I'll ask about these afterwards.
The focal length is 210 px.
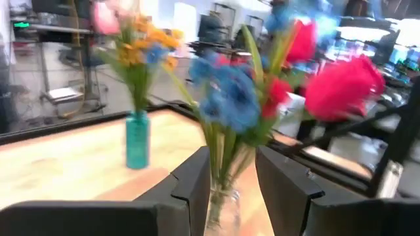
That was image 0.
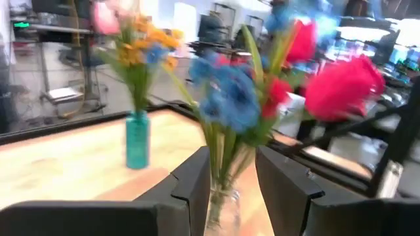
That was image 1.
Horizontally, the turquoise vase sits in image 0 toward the left.
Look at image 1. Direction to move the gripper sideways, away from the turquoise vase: right.
